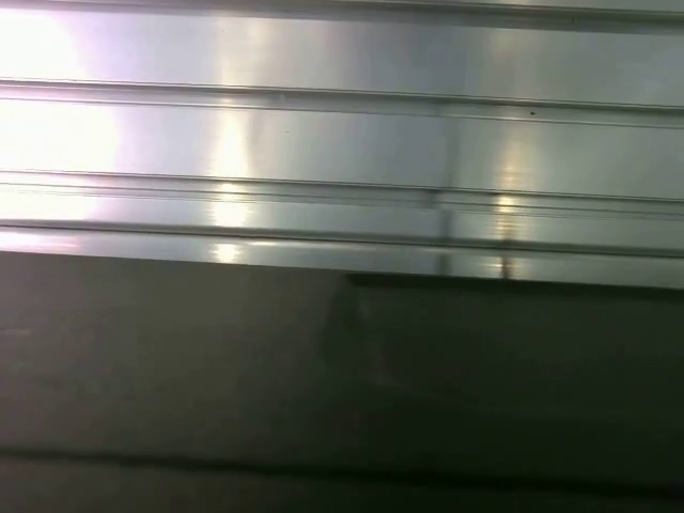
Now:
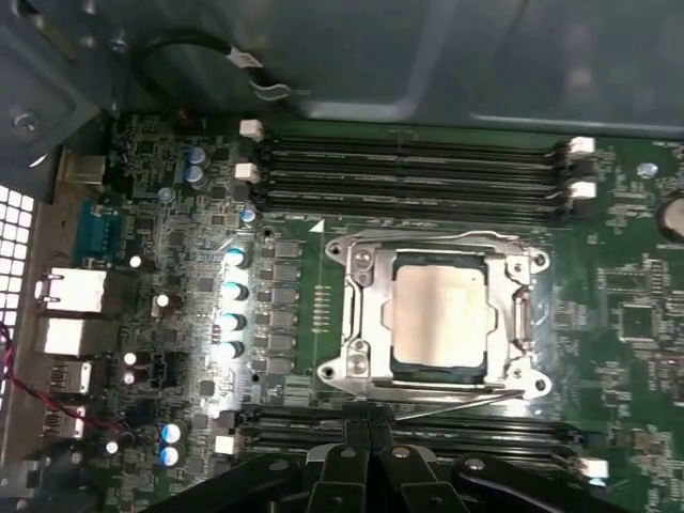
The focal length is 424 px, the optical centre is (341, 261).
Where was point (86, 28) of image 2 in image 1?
out of view
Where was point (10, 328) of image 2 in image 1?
out of view
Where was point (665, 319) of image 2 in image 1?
out of view
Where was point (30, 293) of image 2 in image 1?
out of view
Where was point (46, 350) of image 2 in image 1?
out of view
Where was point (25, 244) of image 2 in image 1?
out of view
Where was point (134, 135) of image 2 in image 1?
out of view
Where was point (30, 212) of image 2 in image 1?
out of view
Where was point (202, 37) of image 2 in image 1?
out of view
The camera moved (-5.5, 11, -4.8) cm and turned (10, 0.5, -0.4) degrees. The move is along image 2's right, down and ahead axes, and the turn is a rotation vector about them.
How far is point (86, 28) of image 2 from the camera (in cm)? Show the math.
Same point in image 1: out of view, so can't triangulate
Estimated depth: about 14.2 cm
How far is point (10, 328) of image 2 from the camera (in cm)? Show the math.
Same point in image 1: out of view, so can't triangulate
Estimated depth: about 15.6 cm
